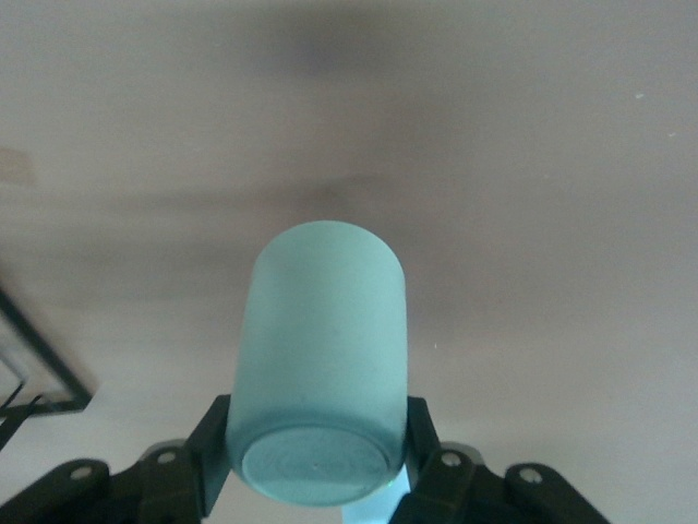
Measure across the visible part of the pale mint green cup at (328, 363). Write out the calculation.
Physical size ~ 5.8 cm
Edge pixels: (238, 357), (407, 370)
Apparent size = sqrt((407 - 238)**2 + (370 - 357)**2) = 169 px
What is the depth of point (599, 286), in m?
0.288
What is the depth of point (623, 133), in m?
0.227
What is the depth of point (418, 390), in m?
0.354
